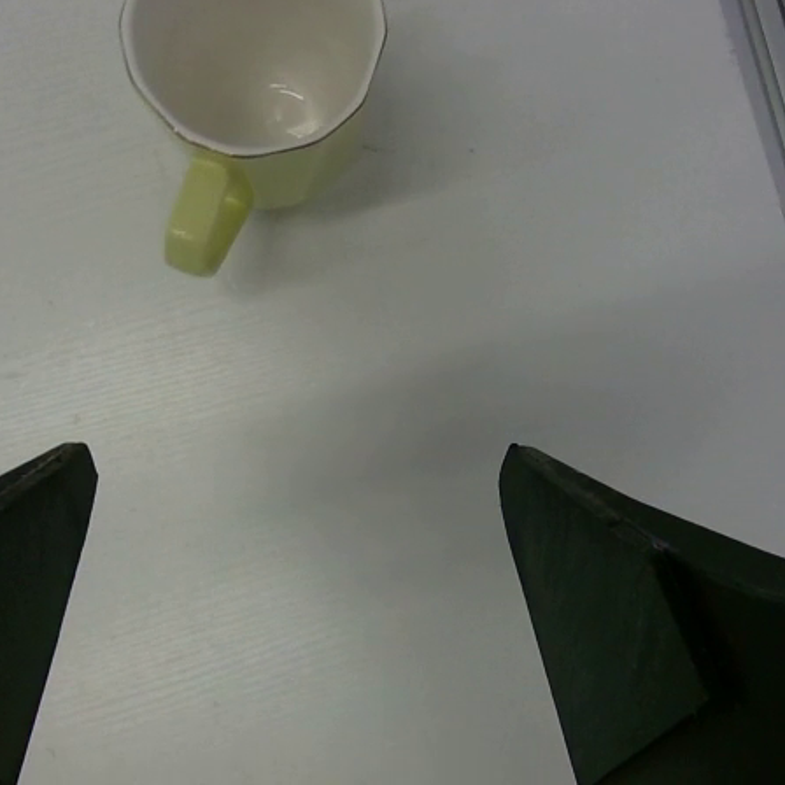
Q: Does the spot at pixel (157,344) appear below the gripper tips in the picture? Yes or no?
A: No.
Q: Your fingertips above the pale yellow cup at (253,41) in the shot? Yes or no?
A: No.
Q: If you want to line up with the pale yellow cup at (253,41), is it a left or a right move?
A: Left.
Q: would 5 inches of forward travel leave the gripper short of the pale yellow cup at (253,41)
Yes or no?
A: Yes.
